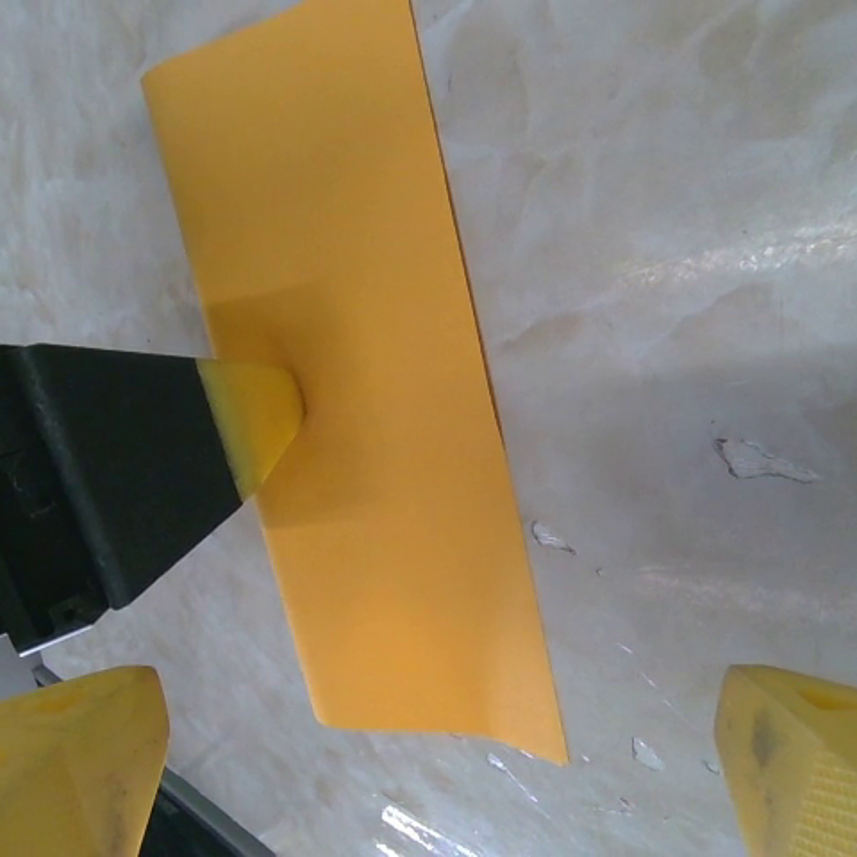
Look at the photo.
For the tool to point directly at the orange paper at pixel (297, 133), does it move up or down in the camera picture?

Up

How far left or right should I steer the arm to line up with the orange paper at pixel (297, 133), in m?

Left 0.037 metres

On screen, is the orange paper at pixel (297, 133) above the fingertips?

Yes

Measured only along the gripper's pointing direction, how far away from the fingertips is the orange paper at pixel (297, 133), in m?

0.130 metres

